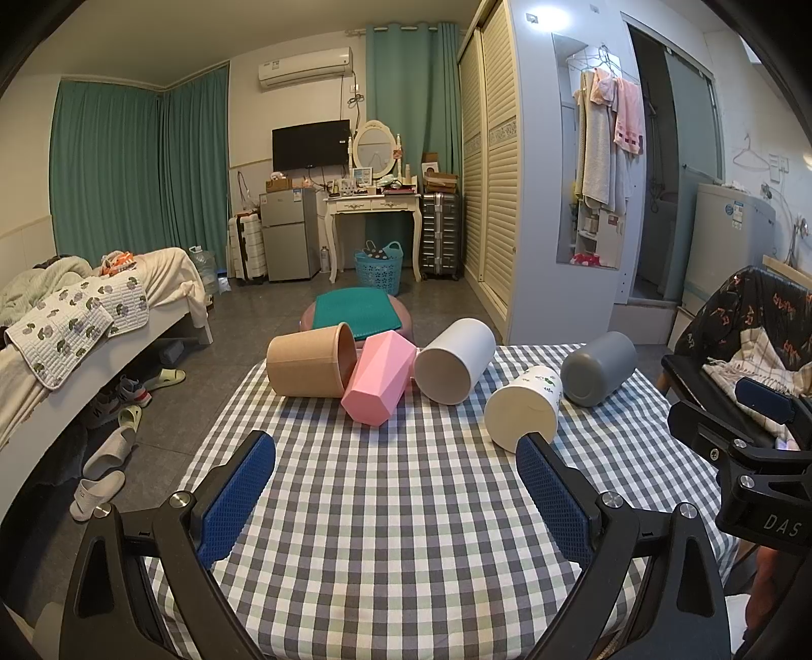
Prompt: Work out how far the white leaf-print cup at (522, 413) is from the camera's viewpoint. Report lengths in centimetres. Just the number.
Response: 25.7

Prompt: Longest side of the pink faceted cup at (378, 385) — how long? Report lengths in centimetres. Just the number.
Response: 10.7

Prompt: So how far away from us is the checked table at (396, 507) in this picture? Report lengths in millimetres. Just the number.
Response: 227

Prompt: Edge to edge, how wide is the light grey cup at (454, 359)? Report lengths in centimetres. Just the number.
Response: 6.6

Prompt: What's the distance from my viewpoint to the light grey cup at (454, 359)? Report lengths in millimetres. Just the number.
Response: 313

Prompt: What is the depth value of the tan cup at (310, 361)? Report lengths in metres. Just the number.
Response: 0.316

